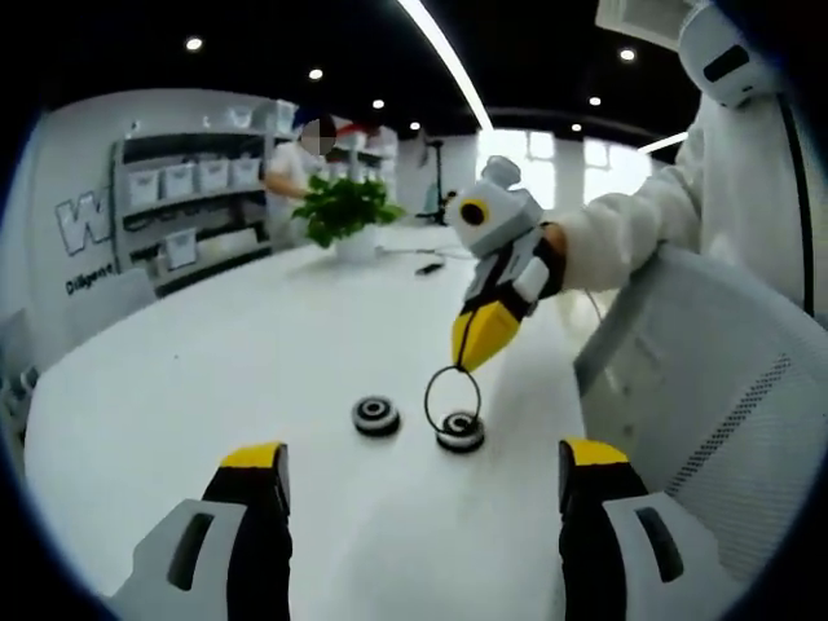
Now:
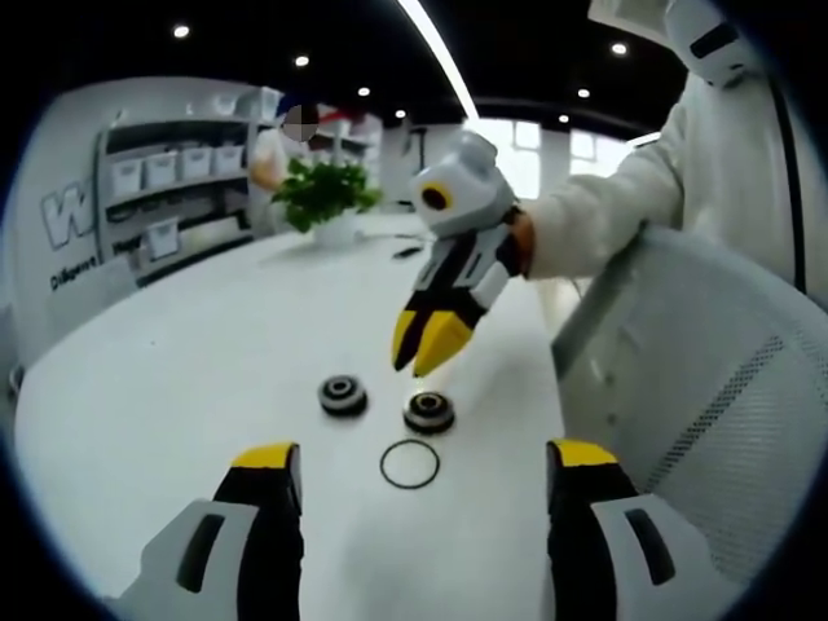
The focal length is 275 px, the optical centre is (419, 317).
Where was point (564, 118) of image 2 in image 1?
[577, 127]
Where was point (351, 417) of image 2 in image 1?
[384, 437]
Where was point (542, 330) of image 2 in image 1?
[565, 350]
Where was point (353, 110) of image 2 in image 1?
[368, 123]
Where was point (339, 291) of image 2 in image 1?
[364, 309]
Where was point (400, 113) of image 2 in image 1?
[415, 125]
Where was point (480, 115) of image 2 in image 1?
[494, 126]
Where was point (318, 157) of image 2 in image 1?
[335, 169]
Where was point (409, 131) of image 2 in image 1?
[425, 143]
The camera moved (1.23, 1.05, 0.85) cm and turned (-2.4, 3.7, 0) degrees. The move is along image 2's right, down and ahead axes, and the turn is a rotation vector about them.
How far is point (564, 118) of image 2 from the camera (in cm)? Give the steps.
In image 1: (577, 127)
Lens distortion: too large to triangulate
Depth ≈ 344.7 cm
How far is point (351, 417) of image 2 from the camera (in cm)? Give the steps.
In image 1: (384, 437)
Lens distortion: too large to triangulate
Depth ≈ 22.3 cm
